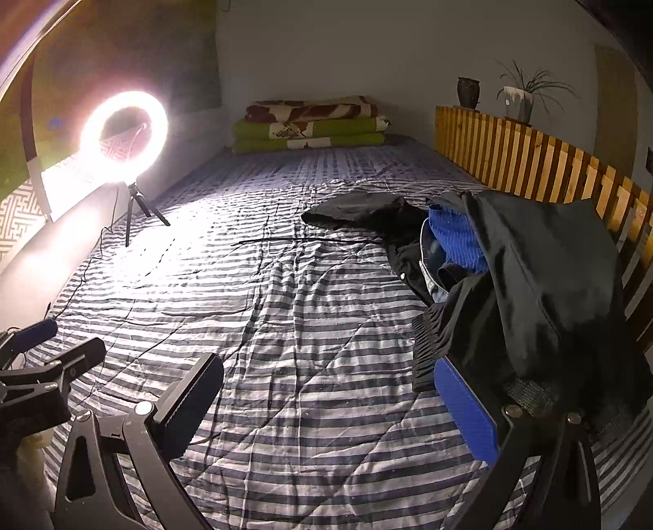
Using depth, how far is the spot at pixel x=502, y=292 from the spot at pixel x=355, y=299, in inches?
8.2
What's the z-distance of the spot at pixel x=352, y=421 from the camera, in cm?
23.8
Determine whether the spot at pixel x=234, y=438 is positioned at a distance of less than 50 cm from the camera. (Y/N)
Y.
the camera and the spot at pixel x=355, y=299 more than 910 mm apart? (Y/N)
N.
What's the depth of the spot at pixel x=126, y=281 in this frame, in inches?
18.3
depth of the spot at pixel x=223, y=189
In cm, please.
83.1
